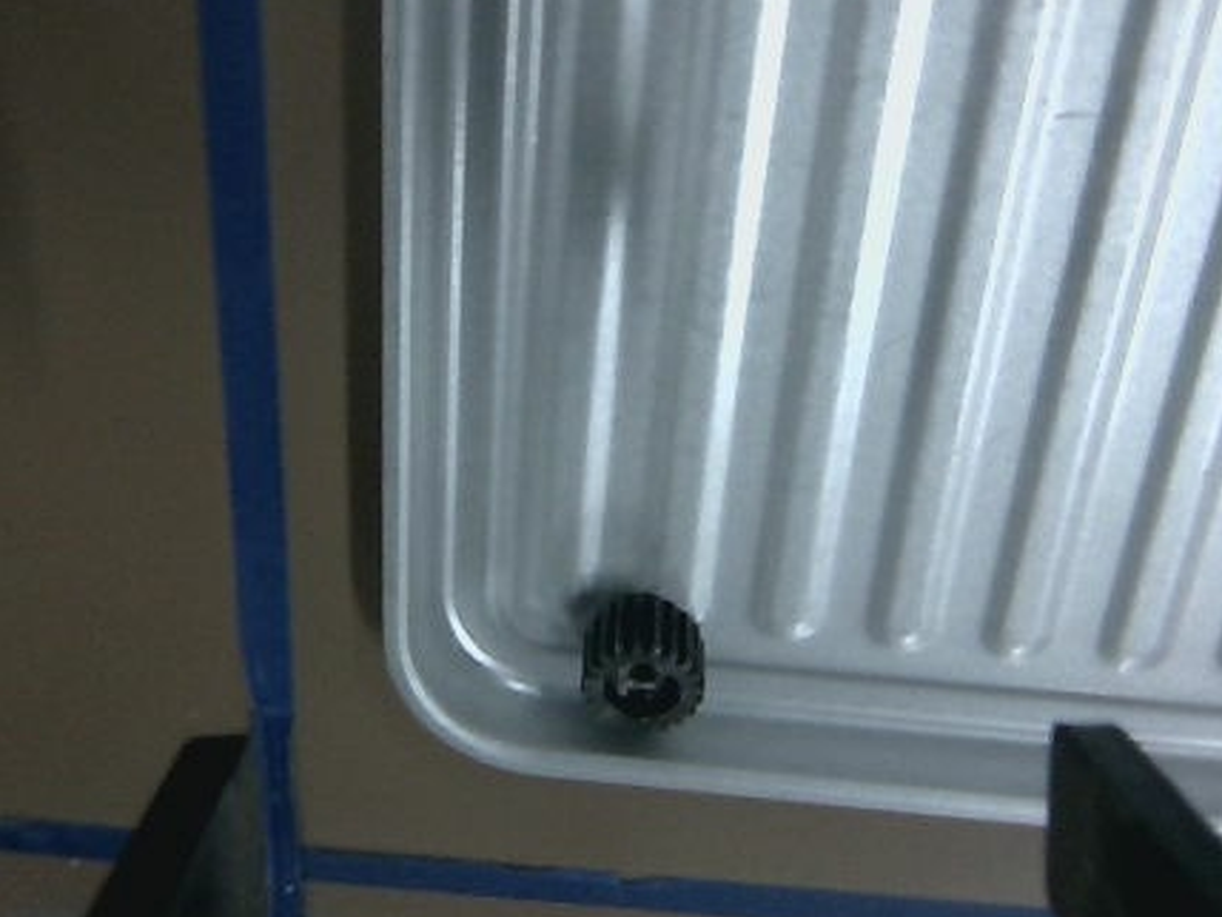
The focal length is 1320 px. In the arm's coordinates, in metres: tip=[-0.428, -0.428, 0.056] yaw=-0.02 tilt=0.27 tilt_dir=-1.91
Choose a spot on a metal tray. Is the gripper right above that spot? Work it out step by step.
Metal tray: at (918, 21)
Where the gripper would land: (650, 476)
Offset right in the picture: about 0.038 m
Offset up in the picture: about 0.078 m
Picture right, in the arm's axes = (cos(yaw), sin(yaw)) = (cos(-0.02), sin(-0.02)) = (1.000, -0.020)
Picture up, in the arm's axes = (-sin(yaw), cos(yaw)) = (0.020, 1.000)
Move = offset right * picture right + offset up * picture up = 0.038 * (1.000, -0.020) + 0.078 * (0.020, 1.000) = (0.040, 0.077) m
New position = tip + move = (-0.428, -0.428) + (0.040, 0.077) = (-0.388, -0.351) m
Length of the move = sqrt(0.040^2 + 0.077^2) = 0.087 m
Lined up (within 0.02 m)? 0.087 >= 0.02, so no
